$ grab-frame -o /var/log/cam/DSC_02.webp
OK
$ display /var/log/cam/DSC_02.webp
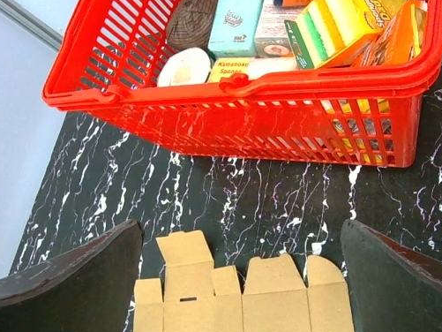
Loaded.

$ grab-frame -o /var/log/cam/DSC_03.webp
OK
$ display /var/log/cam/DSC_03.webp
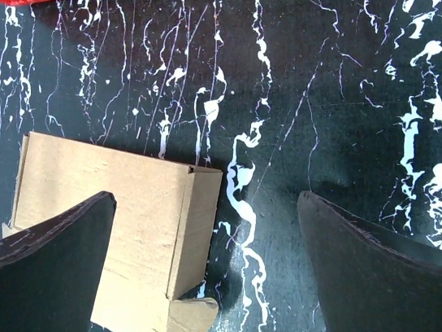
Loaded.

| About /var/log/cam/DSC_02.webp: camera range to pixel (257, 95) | 281mm |
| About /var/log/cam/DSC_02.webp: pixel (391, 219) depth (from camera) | 400mm |
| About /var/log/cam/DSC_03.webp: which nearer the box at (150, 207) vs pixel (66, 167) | The box at (150, 207) |
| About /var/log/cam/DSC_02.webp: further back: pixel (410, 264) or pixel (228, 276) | Pixel (228, 276) |
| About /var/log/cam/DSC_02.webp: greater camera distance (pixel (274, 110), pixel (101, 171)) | Pixel (101, 171) |
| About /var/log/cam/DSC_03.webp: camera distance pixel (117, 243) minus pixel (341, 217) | 127mm |
